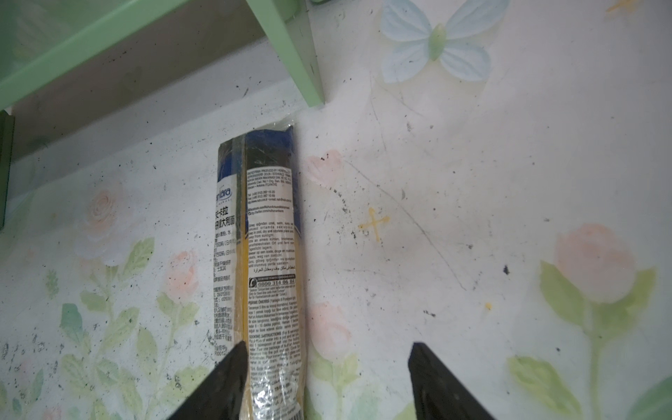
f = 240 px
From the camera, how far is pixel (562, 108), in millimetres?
165 millimeters
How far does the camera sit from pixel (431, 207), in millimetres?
180 millimeters
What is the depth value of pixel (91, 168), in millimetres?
297 millimeters
